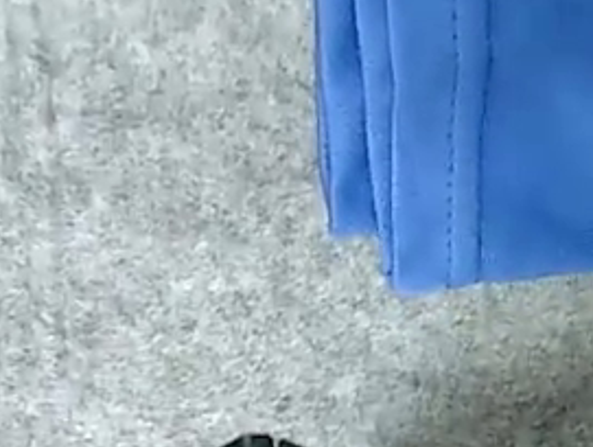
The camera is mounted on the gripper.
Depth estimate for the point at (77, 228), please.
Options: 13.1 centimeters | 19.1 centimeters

19.1 centimeters

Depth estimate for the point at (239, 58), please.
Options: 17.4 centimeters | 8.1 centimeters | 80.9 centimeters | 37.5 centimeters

17.4 centimeters

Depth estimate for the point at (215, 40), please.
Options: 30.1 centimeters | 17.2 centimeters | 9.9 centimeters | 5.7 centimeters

17.2 centimeters

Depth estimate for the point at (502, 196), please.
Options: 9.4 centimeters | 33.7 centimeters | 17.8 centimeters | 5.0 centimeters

17.8 centimeters

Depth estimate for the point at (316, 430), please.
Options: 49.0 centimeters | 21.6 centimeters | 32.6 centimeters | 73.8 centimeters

21.6 centimeters

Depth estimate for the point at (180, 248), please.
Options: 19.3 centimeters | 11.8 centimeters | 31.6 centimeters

19.3 centimeters

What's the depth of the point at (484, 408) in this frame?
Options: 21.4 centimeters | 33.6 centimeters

21.4 centimeters

